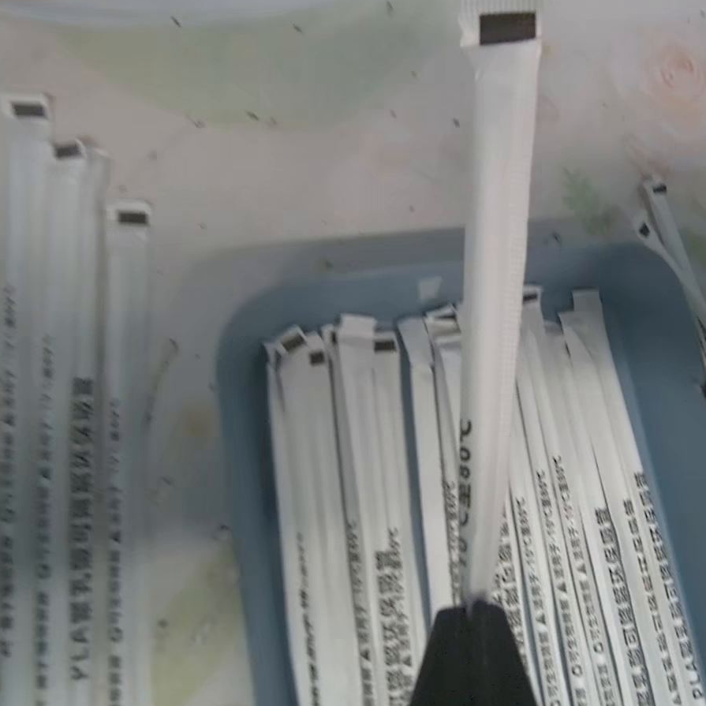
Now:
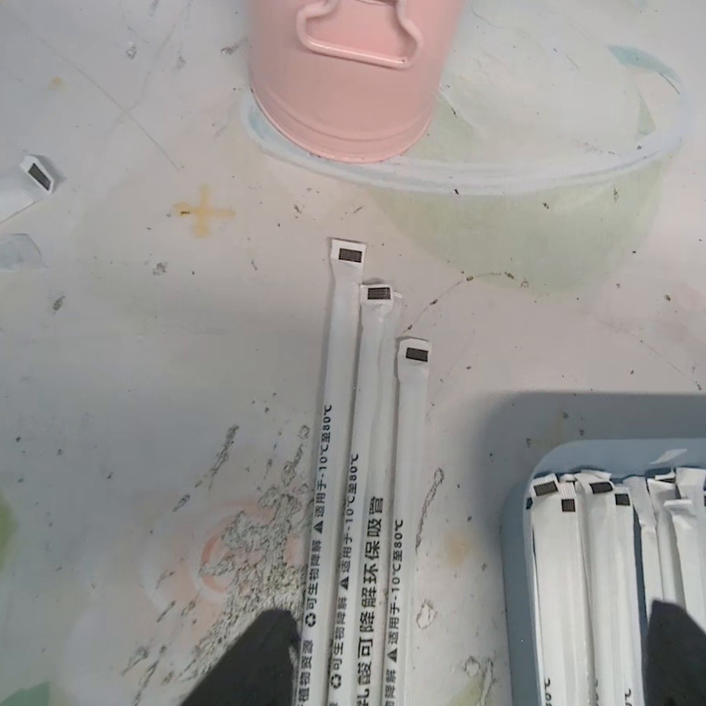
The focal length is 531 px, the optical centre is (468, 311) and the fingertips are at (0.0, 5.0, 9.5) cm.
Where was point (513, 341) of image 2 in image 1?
[259, 190]
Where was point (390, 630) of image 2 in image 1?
[111, 512]
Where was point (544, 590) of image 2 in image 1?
[291, 446]
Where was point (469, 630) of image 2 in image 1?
[218, 499]
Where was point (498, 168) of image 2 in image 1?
out of view
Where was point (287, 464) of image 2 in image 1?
out of view
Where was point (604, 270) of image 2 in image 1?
[376, 99]
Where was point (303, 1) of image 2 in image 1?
out of view
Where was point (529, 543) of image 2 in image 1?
[275, 401]
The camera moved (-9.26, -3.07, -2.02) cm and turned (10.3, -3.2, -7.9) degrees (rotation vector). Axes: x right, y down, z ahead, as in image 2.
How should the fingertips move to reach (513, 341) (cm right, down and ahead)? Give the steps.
Same point in image 1: (259, 190)
Lens distortion: small
Corrected for the turn = (259, 190) rotated by (-10.3, 3.2, 7.9) degrees = (309, 264)
Shift in x = 309 - 513 = -204 px
Pixels from centre = 309 - 468 = -159 px
Depth = (focal length * move right - pixels from centre * move ahead) / shift = (531 * (-9.26) - (-159) * (-2.02)) / (-204) = (-4917.06 - 321.18) / (-204) = -5238.24 / (-204) = 25.7 cm
Right of the camera ≈ 2.2 cm
Down from the camera ≈ 1.3 cm
Offset = (right, down, depth) - fingertips = (2.2, 1.3, 25.7) - (0.0, 5.0, 9.5) = (2.2, -3.7, 16.2) cm
Between the fingers? no
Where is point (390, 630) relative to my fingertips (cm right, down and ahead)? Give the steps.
Same point in image 1: (111, 512)
Lens distortion: small
Corrected for the turn = (111, 512) rotated by (-10.3, 3.2, 7.9) degrees = (95, 566)
Shift in x = 95 - 390 = -295 px
Pixels from centre = 95 - 468 = -373 px
Depth = (focal length * move right - pixels from centre * move ahead) / shift = (531 * (-9.26) - (-373) * (-2.02)) / (-295) = (-4917.06 - 753.46) / (-295) = -5670.52 / (-295) = 19.2 cm
Right of the camera ≈ -2.8 cm
Down from the camera ≈ 10.7 cm
Offset = (right, down, depth) - fingertips = (-2.8, 10.7, 19.2) - (0.0, 5.0, 9.5) = (-2.8, 5.7, 9.7) cm
Between the fingers? no
